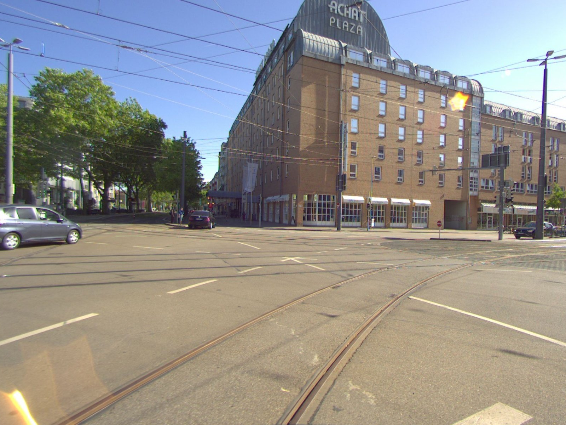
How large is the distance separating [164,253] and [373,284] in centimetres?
769

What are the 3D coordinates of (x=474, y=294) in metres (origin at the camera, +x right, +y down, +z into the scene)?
(3.85, 1.58, 6.79)

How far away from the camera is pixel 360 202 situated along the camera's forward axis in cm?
4389

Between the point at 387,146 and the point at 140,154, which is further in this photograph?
the point at 140,154

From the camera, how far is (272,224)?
44.6 meters

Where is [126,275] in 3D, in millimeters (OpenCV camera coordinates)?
(-3590, 1385, 8165)

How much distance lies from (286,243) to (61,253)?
31.3ft

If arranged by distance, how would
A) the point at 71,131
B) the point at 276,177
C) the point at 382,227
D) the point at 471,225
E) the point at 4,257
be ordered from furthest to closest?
the point at 471,225 → the point at 276,177 → the point at 382,227 → the point at 71,131 → the point at 4,257

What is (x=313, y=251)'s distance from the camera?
1446cm

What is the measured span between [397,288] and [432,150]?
155ft

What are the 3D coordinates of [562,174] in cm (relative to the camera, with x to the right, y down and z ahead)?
(5210, -689, 6247)

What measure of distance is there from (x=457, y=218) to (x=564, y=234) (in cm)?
2384

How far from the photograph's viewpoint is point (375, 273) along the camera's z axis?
9.20m

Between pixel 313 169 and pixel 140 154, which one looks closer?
pixel 313 169

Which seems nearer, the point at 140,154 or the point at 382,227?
the point at 382,227

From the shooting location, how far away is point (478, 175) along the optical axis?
53.2 m

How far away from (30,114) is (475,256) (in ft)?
169

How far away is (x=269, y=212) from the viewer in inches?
2128

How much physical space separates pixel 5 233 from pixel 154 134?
165 feet

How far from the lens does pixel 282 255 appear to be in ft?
41.8

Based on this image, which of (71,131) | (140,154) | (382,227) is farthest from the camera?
(140,154)

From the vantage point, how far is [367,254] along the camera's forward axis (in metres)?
13.9

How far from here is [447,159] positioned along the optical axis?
50.5 m
